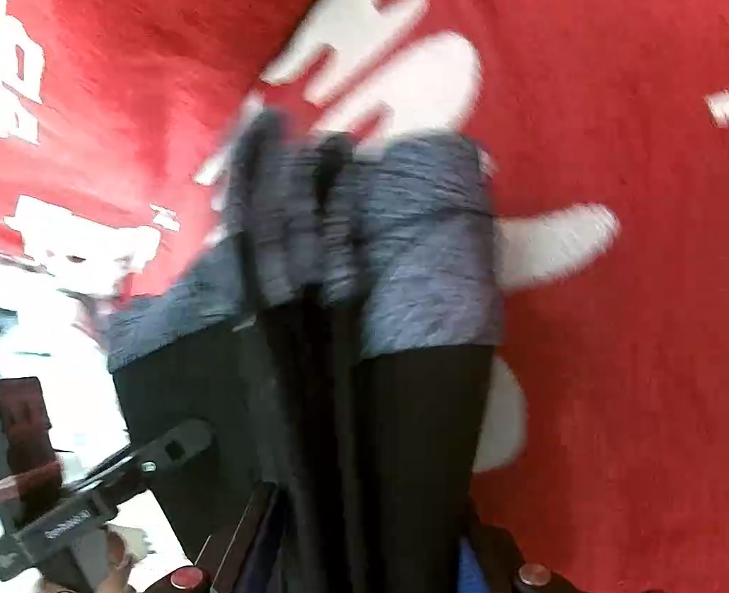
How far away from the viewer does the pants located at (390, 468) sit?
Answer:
10.3 centimetres or so.
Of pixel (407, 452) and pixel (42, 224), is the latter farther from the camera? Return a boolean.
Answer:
true
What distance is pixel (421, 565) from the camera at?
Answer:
Its depth is about 9.6 centimetres.
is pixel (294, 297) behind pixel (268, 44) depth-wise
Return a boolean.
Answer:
false
